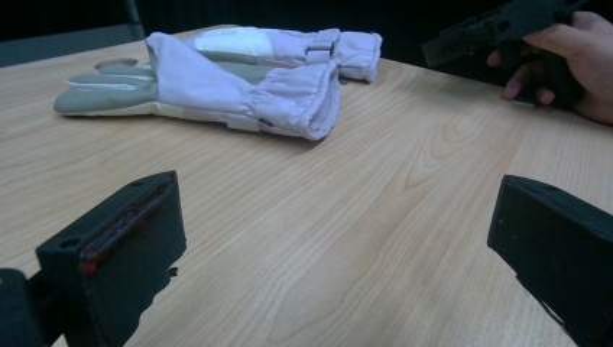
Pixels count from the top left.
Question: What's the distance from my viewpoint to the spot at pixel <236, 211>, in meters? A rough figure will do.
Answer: 0.19 m, roughly.

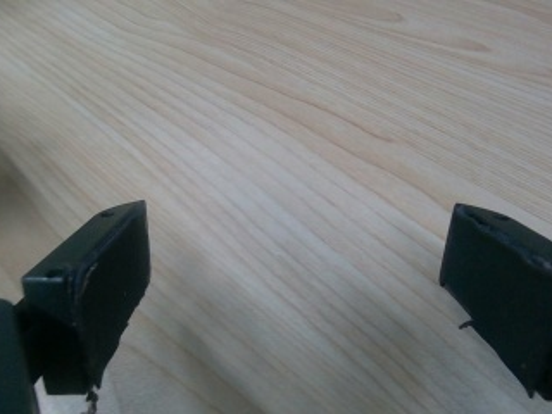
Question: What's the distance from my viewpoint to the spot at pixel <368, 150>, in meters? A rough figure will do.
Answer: 0.16 m, roughly.

